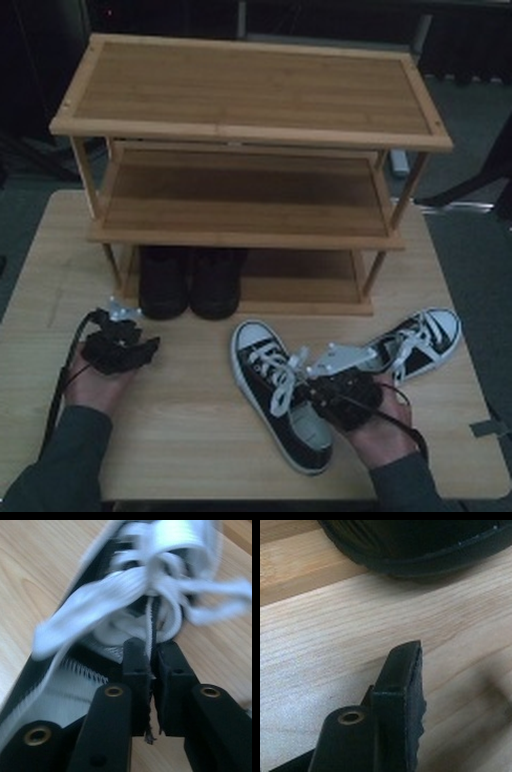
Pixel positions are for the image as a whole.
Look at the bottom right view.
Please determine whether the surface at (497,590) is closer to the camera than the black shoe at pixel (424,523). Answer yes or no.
No.
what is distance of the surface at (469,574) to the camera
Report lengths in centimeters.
13.0 centimeters.
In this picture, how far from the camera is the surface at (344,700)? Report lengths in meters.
Approximately 0.112 meters.
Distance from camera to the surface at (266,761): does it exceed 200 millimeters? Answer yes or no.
No.
